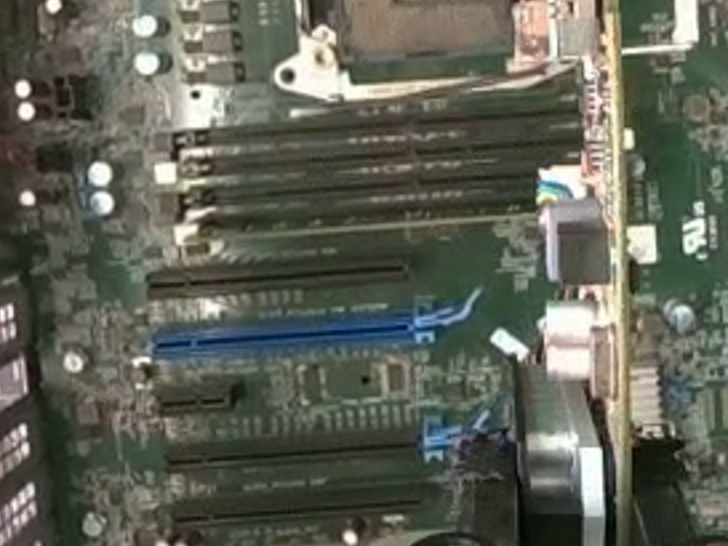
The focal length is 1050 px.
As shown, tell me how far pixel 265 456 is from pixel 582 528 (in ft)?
0.815

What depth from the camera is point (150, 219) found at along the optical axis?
0.371 m

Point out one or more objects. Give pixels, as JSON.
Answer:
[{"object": "gpu", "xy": [572, 312]}]

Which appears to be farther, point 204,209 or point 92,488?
point 92,488

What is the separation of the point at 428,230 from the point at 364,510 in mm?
100

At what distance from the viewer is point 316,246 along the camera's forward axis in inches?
14.37

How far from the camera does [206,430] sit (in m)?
0.382

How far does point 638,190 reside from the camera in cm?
35.0

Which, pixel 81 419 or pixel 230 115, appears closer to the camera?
pixel 230 115

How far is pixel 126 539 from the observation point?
393 millimetres

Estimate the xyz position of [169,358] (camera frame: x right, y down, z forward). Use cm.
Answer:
(-6.5, 2.8, 37.6)

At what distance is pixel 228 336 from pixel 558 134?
13.2cm

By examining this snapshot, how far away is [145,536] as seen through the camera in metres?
0.392

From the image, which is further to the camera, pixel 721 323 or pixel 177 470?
pixel 177 470

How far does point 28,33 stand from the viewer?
1.194ft

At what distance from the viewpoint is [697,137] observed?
345 mm

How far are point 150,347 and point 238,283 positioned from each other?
0.130ft

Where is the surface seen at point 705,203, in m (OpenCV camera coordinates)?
(0.117, -0.023, 0.349)
